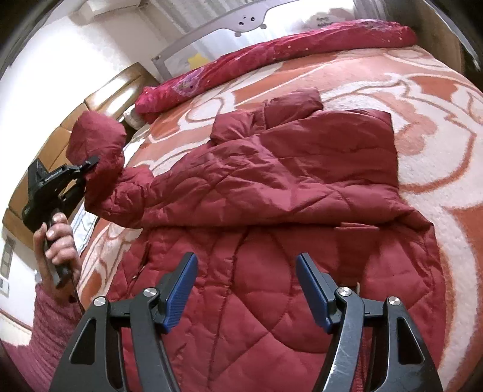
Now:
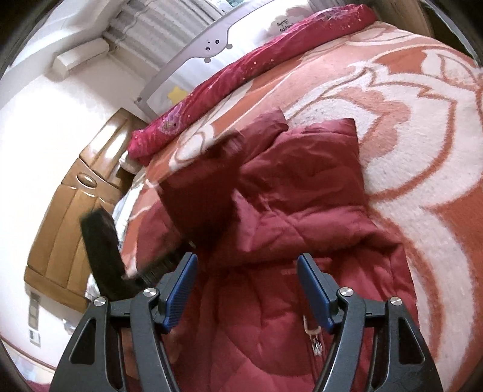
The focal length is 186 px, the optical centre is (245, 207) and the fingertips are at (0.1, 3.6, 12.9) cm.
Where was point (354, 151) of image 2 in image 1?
[394, 140]
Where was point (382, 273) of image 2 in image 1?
[417, 248]
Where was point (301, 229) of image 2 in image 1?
[344, 195]
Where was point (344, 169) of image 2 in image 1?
[385, 152]
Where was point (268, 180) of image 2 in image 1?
[307, 146]
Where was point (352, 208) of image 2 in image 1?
[389, 187]
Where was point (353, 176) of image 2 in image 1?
[392, 161]
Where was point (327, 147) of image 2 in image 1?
[372, 128]
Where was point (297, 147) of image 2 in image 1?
[342, 121]
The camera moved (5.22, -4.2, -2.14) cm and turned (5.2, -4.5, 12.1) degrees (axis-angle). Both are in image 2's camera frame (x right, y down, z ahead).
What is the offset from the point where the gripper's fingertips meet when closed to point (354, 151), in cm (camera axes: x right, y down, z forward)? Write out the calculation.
Same point in image 1: (394, 140)
Lens distortion: too large to triangulate
Depth: about 18.2 cm
Right of the camera: about 12.7 cm
Down from the camera: about -6.5 cm
Offset = (right, down, depth) - fingertips = (12.7, -6.5, 18.2) - (0.1, 3.6, 12.9) = (12.6, -10.1, 5.3) cm
Is that point where the fingertips would close? no
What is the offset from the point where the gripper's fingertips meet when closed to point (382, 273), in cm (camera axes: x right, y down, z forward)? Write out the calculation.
Same point in image 1: (417, 248)
Lens distortion: too large to triangulate
Depth: about 11.5 cm
Right of the camera: about 11.2 cm
Down from the camera: about 5.5 cm
Offset = (right, down, depth) - fingertips = (11.2, 5.5, 11.5) - (0.1, 3.6, 12.9) = (11.1, 1.9, -1.4) cm
Is that point where the fingertips would close? no
